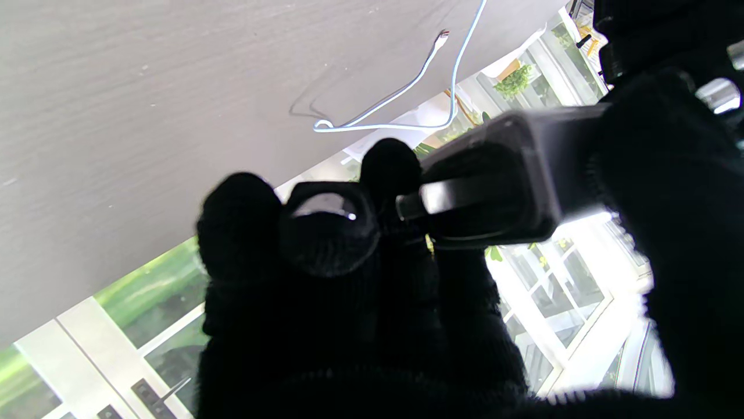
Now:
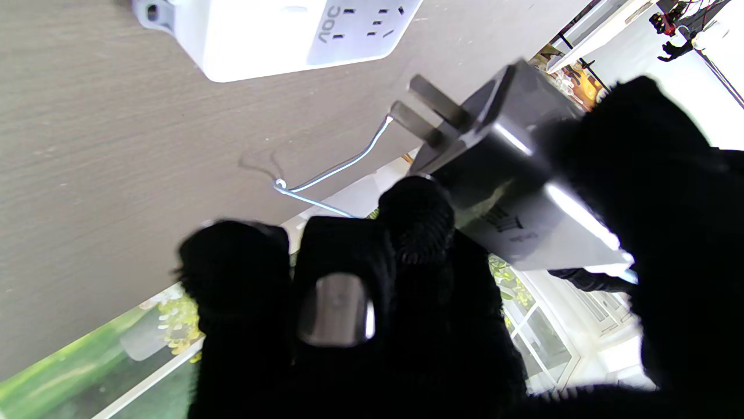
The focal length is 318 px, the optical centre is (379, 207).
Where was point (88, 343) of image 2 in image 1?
[165, 260]
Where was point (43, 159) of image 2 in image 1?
[139, 78]
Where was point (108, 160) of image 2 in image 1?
[190, 81]
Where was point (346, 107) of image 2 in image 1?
[402, 29]
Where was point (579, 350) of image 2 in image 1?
[613, 292]
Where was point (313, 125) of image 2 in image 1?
[369, 50]
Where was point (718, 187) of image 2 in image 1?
on the gripper
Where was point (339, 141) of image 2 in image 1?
[390, 69]
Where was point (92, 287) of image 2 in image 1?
[171, 209]
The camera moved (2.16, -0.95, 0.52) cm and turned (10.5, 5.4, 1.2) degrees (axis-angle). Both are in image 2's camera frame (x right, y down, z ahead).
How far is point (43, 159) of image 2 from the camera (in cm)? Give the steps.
Match in image 1: (139, 78)
Lens distortion: small
Without the rotation = (139, 78) rotated by (-10.5, -5.4, -1.2) degrees = (102, 140)
Parallax in x = 102 - 43 = 59 px
Pixels from centre = 102 - 379 = -277 px
Depth = (focal length * move right - pixels from centre * move ahead) / parallax = (318 * 2.16 - (-277) * 0.52) / 59 = (686.88 - (-144.04)) / 59 = 830.92 / 59 = 14.1 cm
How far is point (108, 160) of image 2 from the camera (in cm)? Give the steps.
Match in image 1: (190, 81)
Lens distortion: small
Without the rotation = (190, 81) rotated by (-10.5, -5.4, -1.2) degrees = (157, 143)
Parallax in x = 157 - 108 = 49 px
Pixels from centre = 157 - 379 = -222 px
Depth = (focal length * move right - pixels from centre * move ahead) / parallax = (318 * 2.16 - (-222) * 0.52) / 49 = (686.88 - (-115.44)) / 49 = 802.32 / 49 = 16.4 cm
